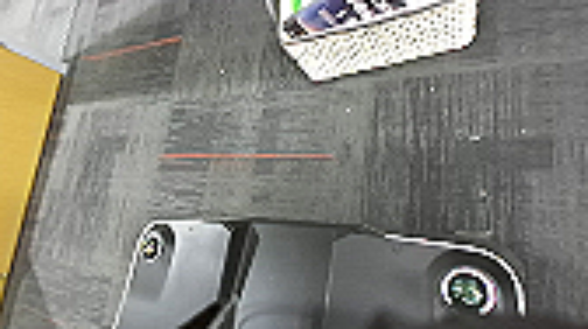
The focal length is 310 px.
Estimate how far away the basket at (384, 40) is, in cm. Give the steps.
True size ≈ 40.9 cm
Edges: (281, 40), (470, 40)
Size in the image = 470 - 281 = 189 px
Depth = focal length · true size / size in the image = 310 · 40.9 / 189 = 67.1 cm
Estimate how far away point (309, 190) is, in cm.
78.4
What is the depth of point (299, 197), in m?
0.79
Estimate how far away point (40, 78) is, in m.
1.37
